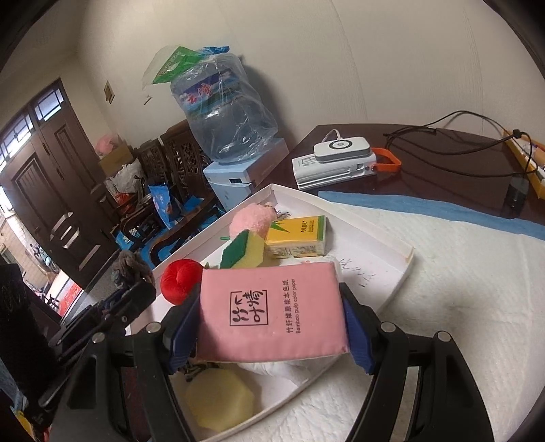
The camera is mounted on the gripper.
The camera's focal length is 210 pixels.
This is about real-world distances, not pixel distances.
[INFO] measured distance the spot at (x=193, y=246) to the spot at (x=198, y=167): 92.5 cm
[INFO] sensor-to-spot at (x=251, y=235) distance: 24.8 cm
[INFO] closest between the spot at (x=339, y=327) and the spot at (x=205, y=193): the spot at (x=339, y=327)
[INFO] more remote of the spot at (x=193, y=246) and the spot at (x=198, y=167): the spot at (x=198, y=167)
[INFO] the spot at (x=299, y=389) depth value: 12.9 cm
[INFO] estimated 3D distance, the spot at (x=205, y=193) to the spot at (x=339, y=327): 117.8 cm
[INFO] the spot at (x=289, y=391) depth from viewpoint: 14.8 cm
